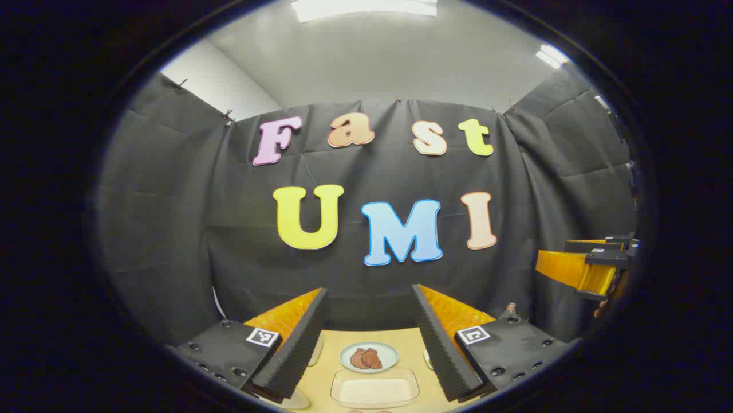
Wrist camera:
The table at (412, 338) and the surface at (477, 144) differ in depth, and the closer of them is the table at (412, 338).
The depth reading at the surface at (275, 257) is 31in.
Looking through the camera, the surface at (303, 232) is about 32in away.
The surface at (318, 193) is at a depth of 33in.
